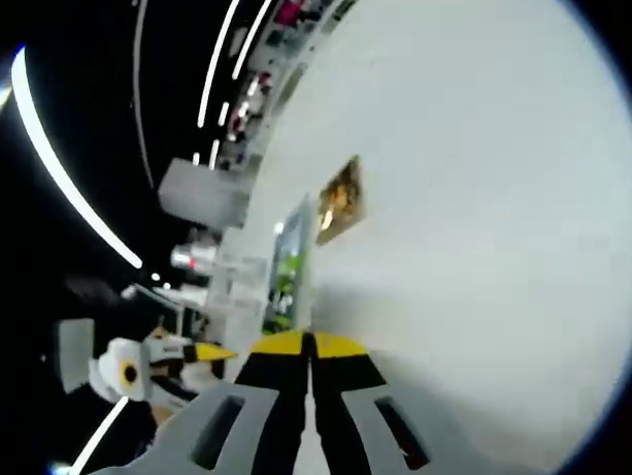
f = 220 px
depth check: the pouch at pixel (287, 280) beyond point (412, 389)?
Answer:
yes
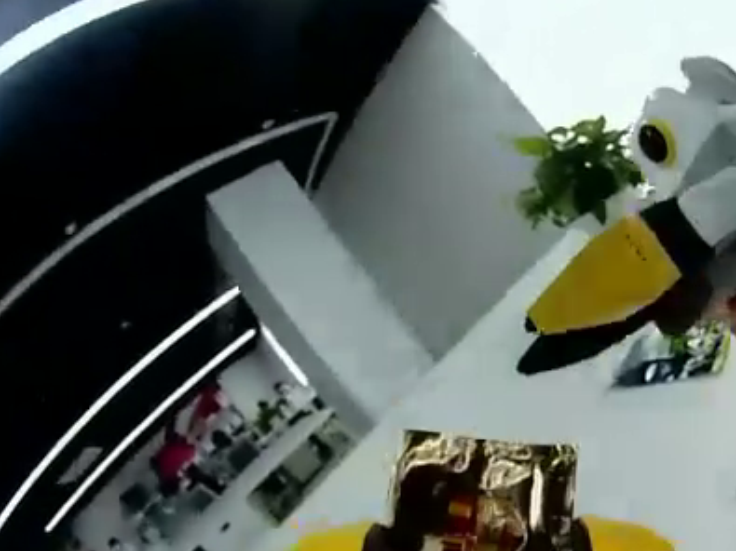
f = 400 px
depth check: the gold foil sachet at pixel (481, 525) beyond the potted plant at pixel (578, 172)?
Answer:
no
